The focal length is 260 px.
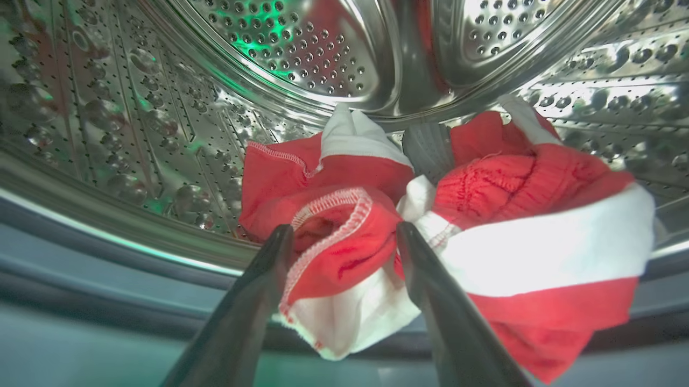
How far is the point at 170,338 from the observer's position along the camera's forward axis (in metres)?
0.111

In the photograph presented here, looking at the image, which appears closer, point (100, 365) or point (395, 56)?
point (100, 365)

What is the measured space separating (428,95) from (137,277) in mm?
338

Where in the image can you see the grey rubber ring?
(107,258)

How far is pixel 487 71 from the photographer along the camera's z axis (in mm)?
295

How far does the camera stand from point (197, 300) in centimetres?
12.5

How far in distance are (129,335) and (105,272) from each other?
32 mm

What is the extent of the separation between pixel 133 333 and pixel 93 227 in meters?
0.057

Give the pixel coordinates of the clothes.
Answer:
(484,188)

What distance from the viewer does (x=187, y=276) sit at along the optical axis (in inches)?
5.13

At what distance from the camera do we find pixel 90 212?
12.7 centimetres

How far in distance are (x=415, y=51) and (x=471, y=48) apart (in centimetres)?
6.1

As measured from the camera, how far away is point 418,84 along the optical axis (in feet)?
1.063

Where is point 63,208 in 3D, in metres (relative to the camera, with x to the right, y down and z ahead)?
(-0.135, 0.000, 0.118)

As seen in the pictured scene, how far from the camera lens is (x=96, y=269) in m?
0.113

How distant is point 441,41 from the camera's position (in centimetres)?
28.9

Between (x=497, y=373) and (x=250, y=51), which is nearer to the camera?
(x=497, y=373)

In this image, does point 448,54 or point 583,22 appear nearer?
point 583,22

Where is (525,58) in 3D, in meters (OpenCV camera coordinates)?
(0.192, -0.160, 0.270)
